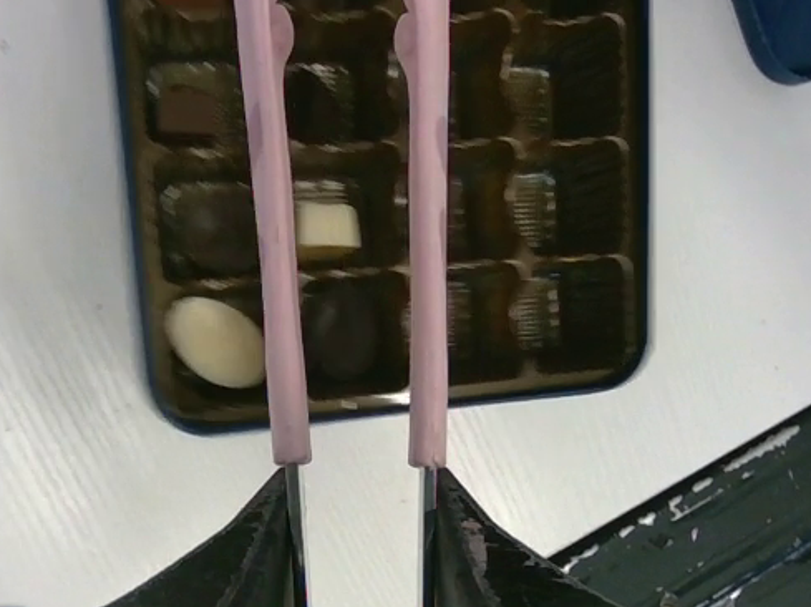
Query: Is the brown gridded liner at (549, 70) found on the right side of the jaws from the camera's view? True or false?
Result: true
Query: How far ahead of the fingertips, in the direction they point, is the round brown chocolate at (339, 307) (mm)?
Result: 110 millimetres
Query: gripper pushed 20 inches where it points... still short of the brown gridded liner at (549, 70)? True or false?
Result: false
